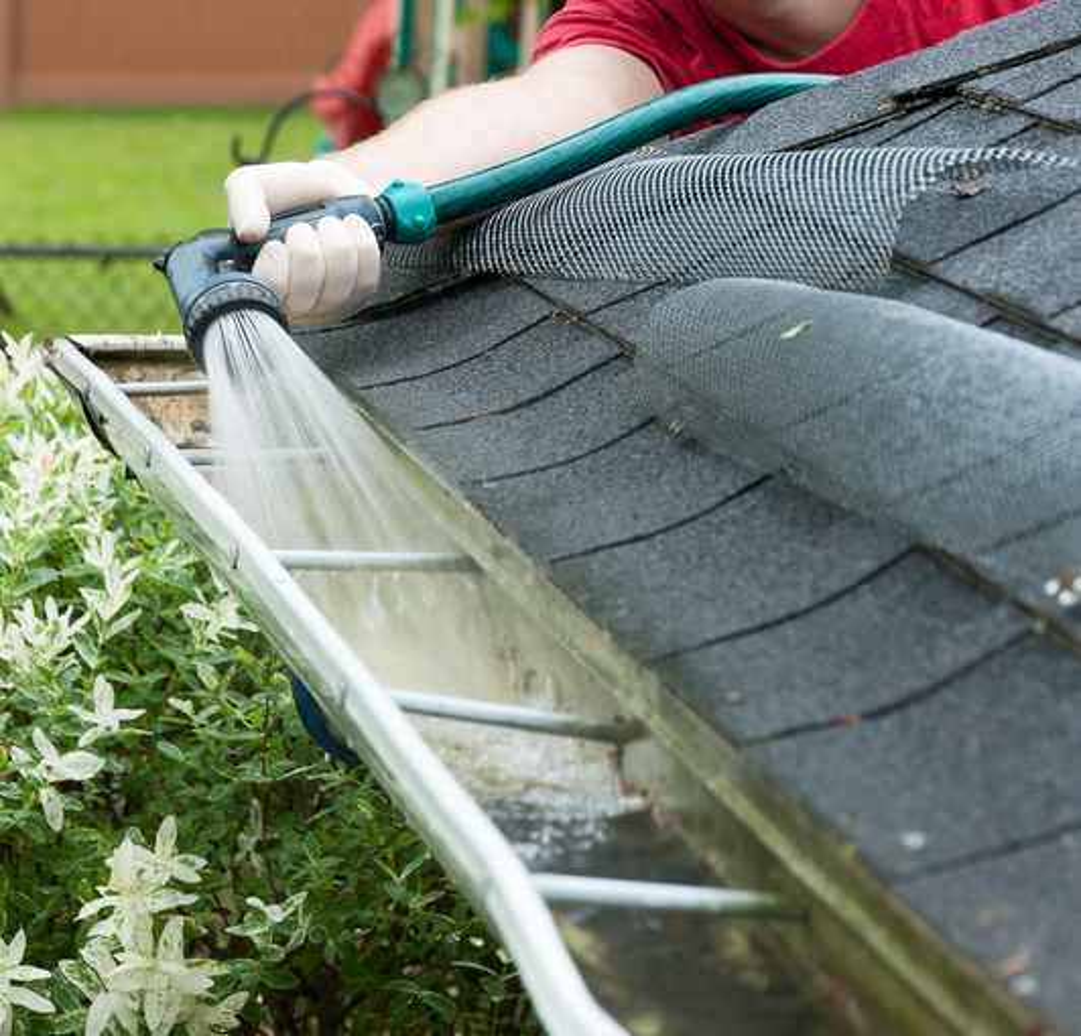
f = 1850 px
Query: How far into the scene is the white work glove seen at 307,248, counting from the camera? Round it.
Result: The white work glove seen at 307,248 appears at a camera distance of 114 centimetres.
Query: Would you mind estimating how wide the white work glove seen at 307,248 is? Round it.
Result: To fit around the white work glove seen at 307,248, the fingers should spread 11 centimetres.
